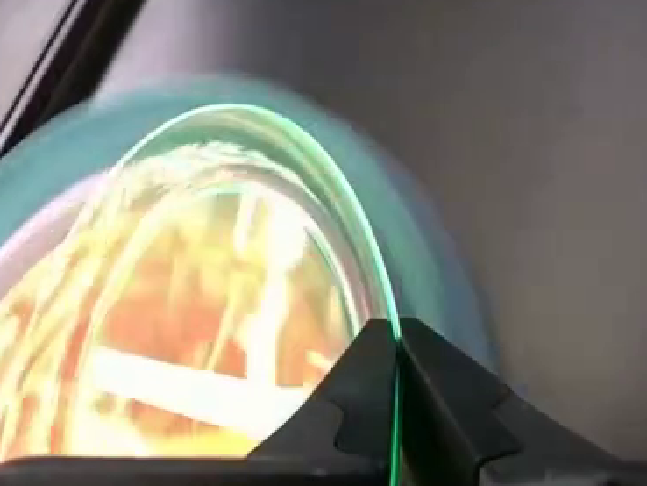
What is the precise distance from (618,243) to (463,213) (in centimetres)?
4.9

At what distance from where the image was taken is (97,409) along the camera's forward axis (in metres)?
0.191

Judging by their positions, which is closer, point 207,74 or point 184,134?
point 184,134

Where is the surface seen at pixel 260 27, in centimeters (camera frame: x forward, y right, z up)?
(27.6, -3.0, 10.5)

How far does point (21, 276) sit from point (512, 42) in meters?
0.212

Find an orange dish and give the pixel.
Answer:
(121, 379)

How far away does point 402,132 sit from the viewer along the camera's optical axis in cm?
21.7

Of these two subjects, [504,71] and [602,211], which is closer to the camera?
[602,211]

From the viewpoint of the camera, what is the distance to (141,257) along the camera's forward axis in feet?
0.676

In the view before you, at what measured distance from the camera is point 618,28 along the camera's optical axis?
19.3 centimetres

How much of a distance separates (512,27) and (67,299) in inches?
7.75

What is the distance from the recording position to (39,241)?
232 mm

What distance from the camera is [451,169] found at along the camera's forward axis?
0.202m

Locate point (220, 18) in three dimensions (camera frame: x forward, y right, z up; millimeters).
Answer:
(293, -53, 116)

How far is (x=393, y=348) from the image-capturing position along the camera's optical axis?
0.090 meters

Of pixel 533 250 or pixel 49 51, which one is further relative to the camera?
pixel 49 51

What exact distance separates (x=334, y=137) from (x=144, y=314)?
0.100 meters

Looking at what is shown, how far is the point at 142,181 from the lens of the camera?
216 millimetres

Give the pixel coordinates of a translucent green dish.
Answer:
(295, 167)
